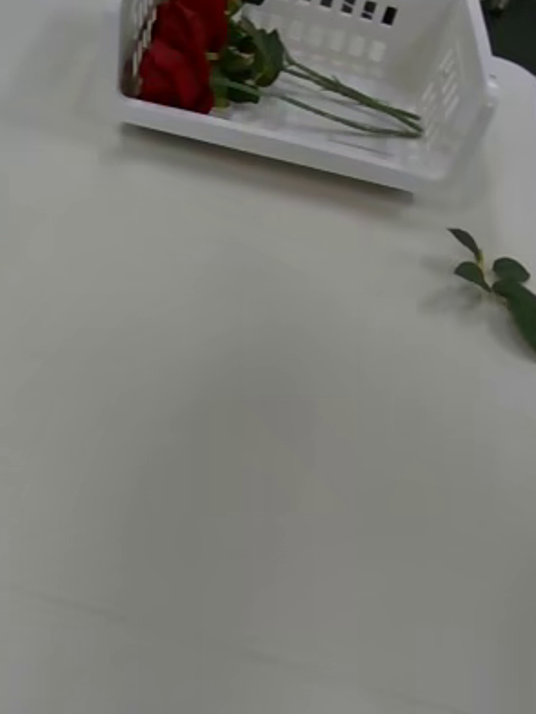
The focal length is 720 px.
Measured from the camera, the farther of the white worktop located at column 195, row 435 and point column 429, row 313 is point column 429, row 313.
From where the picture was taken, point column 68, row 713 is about 0.363 m away.
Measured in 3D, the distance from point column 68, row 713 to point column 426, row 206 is 0.580 m.
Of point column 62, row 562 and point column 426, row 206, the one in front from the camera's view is point column 62, row 562.
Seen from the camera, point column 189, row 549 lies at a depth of 0.442 m.
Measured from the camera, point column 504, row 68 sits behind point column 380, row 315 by 0.376 m.
